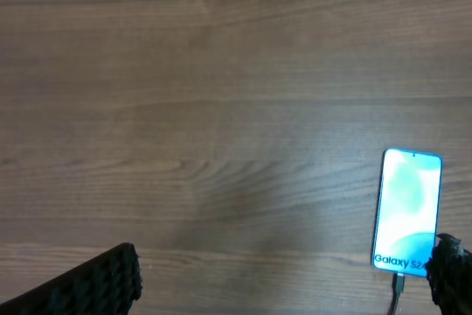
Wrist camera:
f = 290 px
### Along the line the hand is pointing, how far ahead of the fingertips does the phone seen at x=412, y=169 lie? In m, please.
It's 0.260 metres.

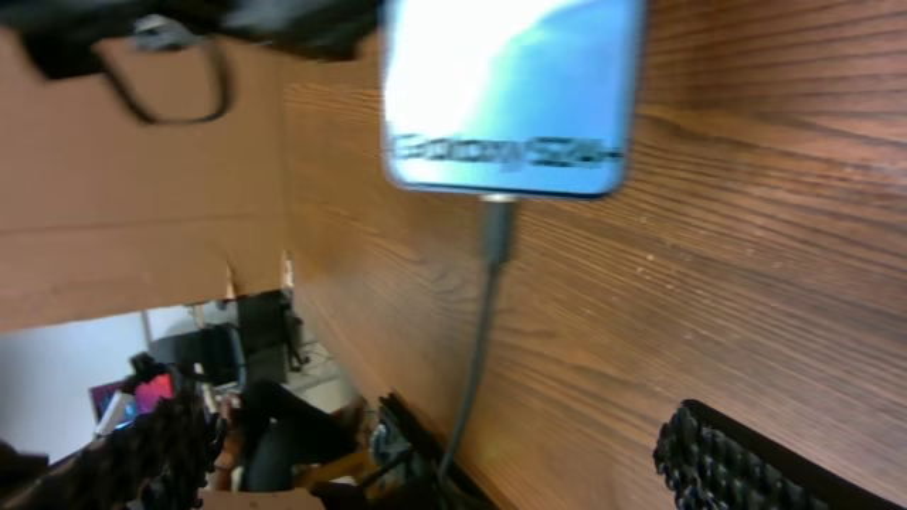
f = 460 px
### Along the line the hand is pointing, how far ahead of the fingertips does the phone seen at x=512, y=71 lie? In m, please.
It's 0.076 metres.

